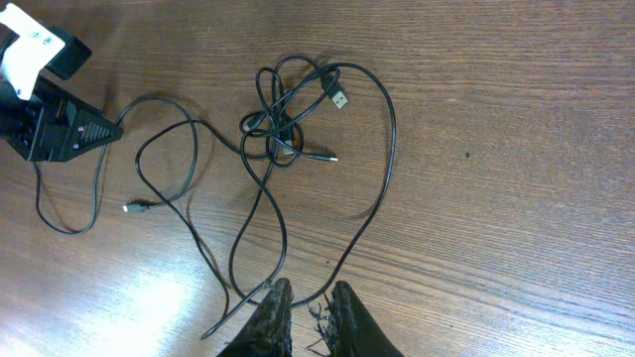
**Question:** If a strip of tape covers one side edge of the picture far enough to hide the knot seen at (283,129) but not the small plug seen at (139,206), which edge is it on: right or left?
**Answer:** Right

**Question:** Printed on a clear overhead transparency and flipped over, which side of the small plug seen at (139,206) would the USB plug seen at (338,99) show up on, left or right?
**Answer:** Left

